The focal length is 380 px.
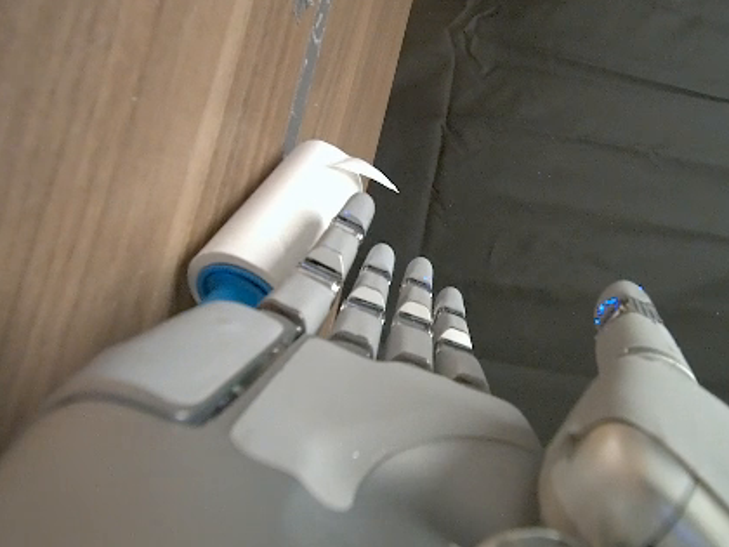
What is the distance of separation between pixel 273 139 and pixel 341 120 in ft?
0.398

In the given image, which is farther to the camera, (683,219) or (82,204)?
(683,219)

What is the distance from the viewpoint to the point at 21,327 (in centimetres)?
11.1

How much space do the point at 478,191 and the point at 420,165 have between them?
8.0 centimetres

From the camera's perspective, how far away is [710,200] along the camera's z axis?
1.432ft

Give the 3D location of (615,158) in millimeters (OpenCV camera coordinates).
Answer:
(325, -137, 453)

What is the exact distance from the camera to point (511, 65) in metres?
0.473

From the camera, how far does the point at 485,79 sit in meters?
0.477

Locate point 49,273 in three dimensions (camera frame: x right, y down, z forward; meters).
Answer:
(-0.081, 0.000, 0.114)

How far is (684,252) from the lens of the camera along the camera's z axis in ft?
1.444

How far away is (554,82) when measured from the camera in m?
0.465

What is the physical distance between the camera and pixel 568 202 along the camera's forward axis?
46.0cm

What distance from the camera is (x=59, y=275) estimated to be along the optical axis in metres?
0.117

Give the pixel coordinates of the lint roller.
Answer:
(275, 228)

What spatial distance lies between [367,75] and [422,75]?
15.7cm

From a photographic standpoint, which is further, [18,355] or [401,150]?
[401,150]

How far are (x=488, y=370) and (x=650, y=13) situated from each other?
47.9cm

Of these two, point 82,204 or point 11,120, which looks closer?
point 11,120
